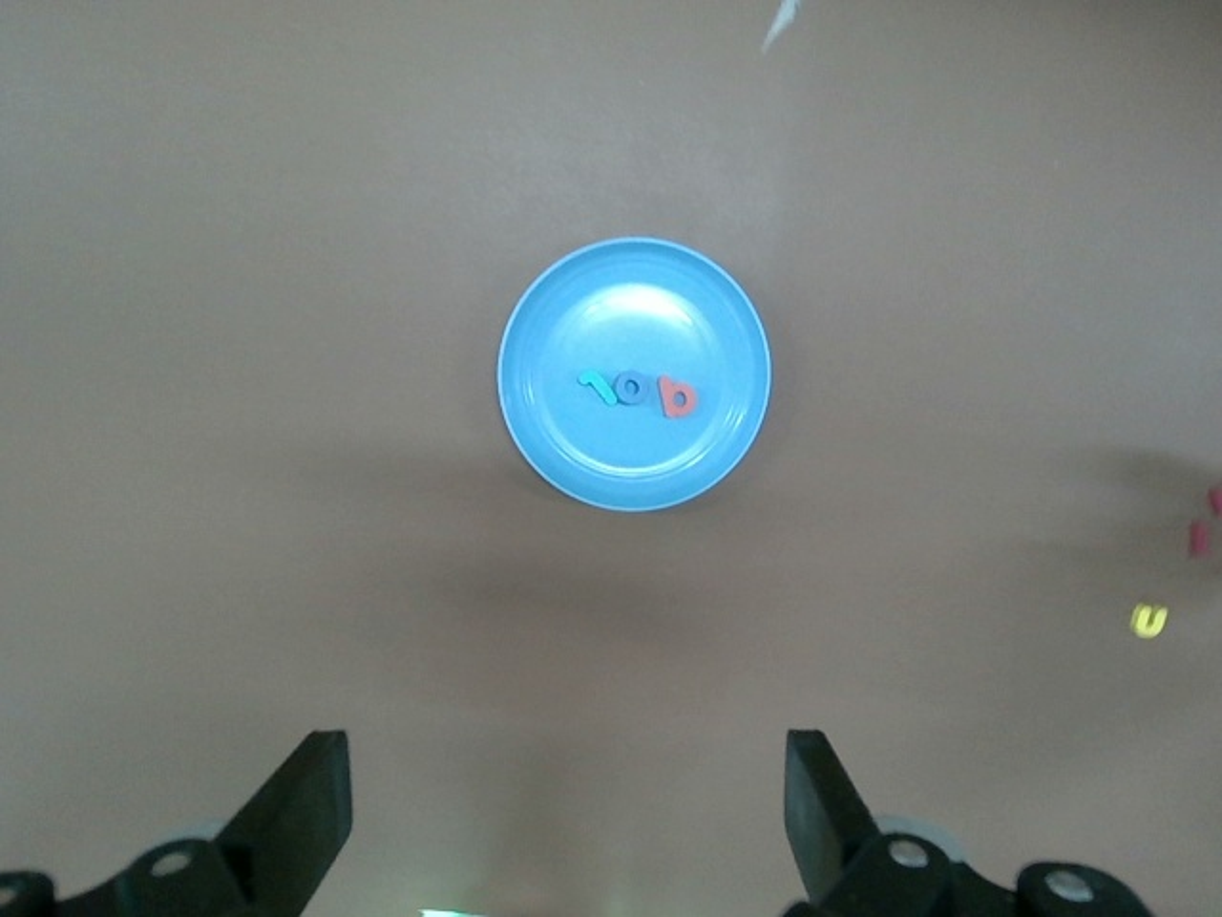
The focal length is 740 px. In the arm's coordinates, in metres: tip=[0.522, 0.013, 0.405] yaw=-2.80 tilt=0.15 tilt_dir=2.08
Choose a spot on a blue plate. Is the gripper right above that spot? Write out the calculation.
Blue plate: pixel (634, 373)
Spot straight below the gripper: (588, 422)
Offset right in the picture: about 0.035 m
Offset up in the picture: about 0.036 m
Picture right, in the arm's axes = (cos(yaw), sin(yaw)) = (cos(-2.80), sin(-2.80)) = (-0.942, -0.335)
Picture up, in the arm's axes = (-sin(yaw), cos(yaw)) = (0.335, -0.942)
Move = offset right * picture right + offset up * picture up = 0.035 * (-0.942, -0.335) + 0.036 * (0.335, -0.942) = (-0.021, -0.046) m
New position = tip + move = (0.522, 0.013) + (-0.021, -0.046) = (0.501, -0.033) m
Length of the move = sqrt((-0.021)^2 + (-0.046)^2) = 0.051 m
Lined up (within 0.02 m)? 0.051 >= 0.02, so no
